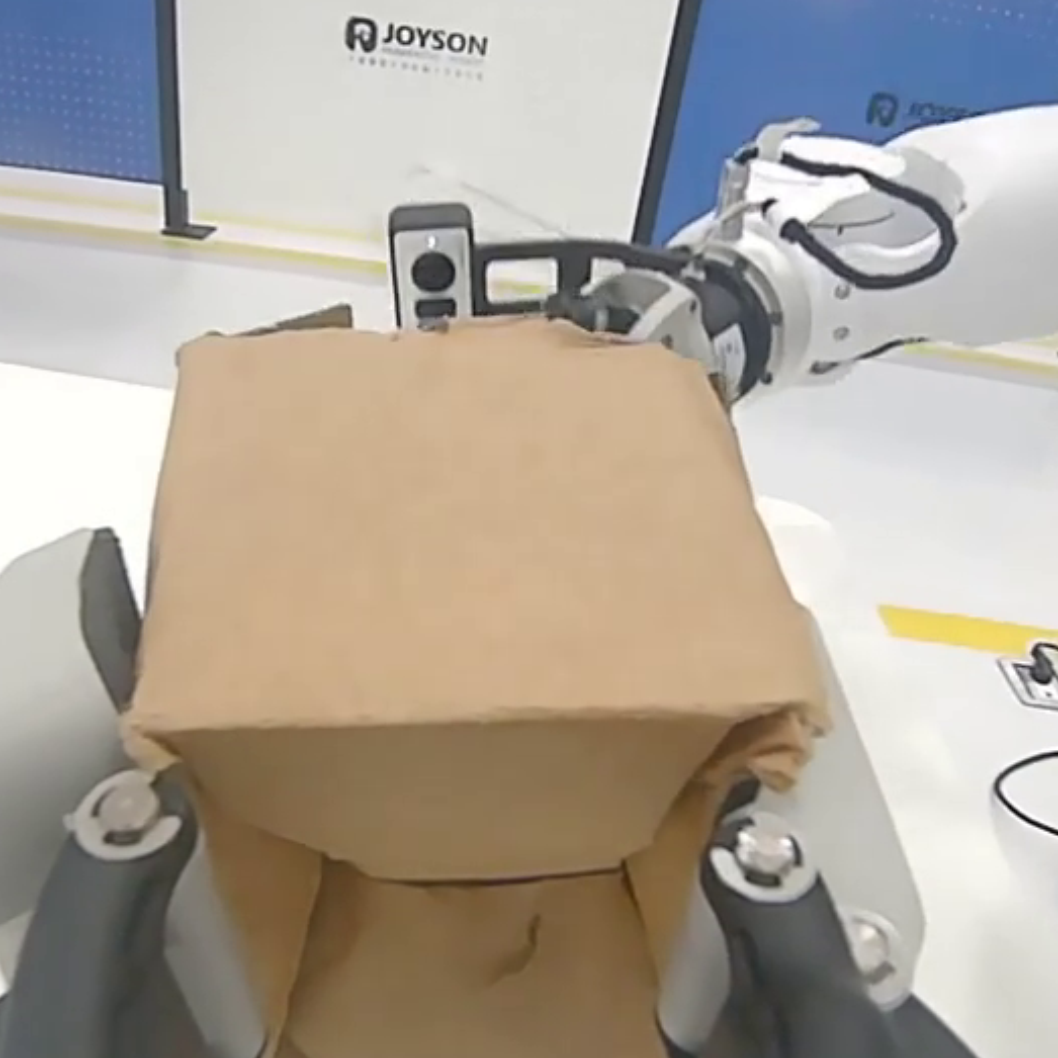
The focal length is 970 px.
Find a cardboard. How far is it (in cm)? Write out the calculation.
Location: (476, 626)
Edges: (128, 719), (819, 696)
Size in pixels = √((819 − 128)² + (719 − 696)²) = 691 px
Real size ≈ 6.9 cm
Depth = focal length × real size / size in pixels = 970 × 6.9 / 691 = 9.7 cm
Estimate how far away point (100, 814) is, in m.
0.090
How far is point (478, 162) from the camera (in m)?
2.831
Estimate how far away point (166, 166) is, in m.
2.905
